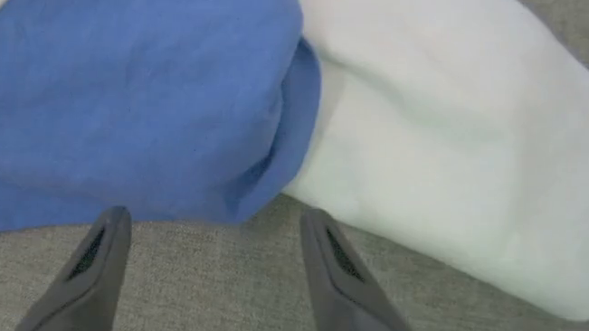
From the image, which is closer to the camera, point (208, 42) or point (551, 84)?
point (208, 42)

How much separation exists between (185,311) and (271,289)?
0.028 metres

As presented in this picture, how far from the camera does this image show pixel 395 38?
0.148 m

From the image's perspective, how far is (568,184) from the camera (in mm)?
134

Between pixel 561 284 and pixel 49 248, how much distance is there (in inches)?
6.12

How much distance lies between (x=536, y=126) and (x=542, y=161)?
0.033 ft

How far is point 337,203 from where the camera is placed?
5.49 inches

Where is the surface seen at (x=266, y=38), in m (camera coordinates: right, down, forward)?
(-0.008, -0.033, 0.116)

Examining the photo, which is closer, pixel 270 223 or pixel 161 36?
pixel 161 36

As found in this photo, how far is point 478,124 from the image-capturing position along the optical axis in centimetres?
13.7

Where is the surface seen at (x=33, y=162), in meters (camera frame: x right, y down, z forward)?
(-0.080, -0.001, 0.126)

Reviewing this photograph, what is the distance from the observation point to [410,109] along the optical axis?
142mm

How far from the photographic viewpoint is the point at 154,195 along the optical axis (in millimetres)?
125

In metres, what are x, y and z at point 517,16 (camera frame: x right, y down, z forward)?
(0.067, -0.045, 0.148)

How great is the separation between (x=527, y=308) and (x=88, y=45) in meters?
0.140

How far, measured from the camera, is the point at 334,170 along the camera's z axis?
141 mm

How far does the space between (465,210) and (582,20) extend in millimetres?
76

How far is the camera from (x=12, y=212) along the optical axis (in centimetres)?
14.7

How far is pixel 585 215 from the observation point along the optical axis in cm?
13.2

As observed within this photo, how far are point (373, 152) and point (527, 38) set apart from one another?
57 mm

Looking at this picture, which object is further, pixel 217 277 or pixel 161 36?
pixel 217 277
